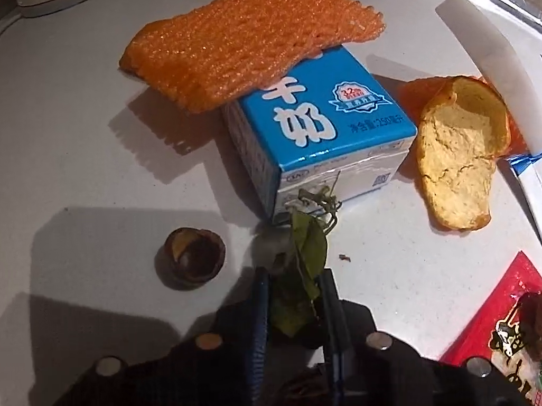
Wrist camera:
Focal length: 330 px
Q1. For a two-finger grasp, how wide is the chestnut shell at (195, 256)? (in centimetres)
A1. Approx. 2.4 cm

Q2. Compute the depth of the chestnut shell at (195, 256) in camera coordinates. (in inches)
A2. Approx. 4.7 in

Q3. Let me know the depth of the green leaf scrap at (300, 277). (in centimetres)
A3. Approx. 11.3 cm

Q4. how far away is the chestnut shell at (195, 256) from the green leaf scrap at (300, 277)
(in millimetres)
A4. Approx. 41 mm

